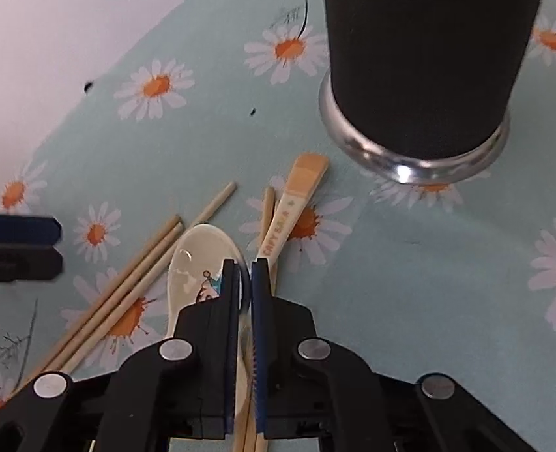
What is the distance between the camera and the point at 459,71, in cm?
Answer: about 14.0 centimeters
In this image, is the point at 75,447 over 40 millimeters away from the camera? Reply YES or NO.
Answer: YES
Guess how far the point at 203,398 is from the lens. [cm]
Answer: about 7.5 centimeters
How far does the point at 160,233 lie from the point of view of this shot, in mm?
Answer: about 210 millimeters
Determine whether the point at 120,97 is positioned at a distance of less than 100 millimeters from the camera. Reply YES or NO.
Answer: NO
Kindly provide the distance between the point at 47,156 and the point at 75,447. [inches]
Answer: about 9.7 inches
